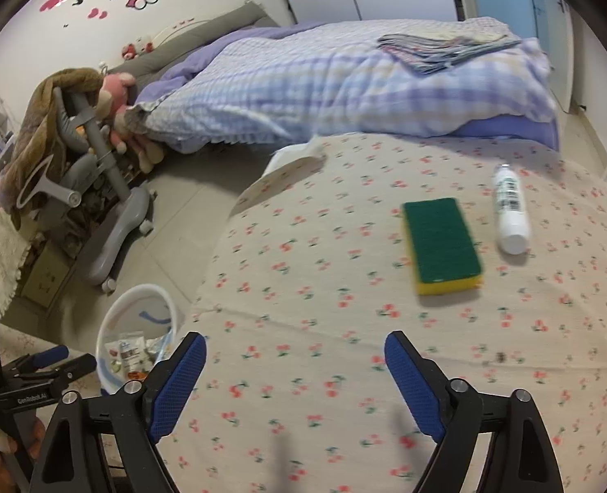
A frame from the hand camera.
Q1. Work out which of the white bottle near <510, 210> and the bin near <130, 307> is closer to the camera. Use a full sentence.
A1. Between the white bottle near <510, 210> and the bin near <130, 307>, the one that comes first in depth is the white bottle.

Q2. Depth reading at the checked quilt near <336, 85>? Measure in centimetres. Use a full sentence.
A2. The checked quilt near <336, 85> lies at roughly 40 centimetres from the camera.

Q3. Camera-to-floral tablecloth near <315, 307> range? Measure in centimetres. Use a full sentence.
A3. The floral tablecloth near <315, 307> is at a depth of 22 centimetres.

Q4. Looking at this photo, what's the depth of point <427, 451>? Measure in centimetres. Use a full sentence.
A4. The camera's distance to point <427, 451> comes out to 12 centimetres.

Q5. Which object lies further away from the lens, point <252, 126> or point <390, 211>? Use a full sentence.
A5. When point <252, 126> and point <390, 211> are compared by camera distance, the farther is point <252, 126>.

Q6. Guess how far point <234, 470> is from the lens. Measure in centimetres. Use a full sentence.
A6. The z-distance from the camera to point <234, 470> is 14 centimetres.

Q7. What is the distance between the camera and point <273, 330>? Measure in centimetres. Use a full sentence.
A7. Point <273, 330> appears at a camera distance of 22 centimetres.

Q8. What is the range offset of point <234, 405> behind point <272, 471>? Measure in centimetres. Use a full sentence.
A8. Compared with point <272, 471>, point <234, 405> is farther from the lens by 4 centimetres.

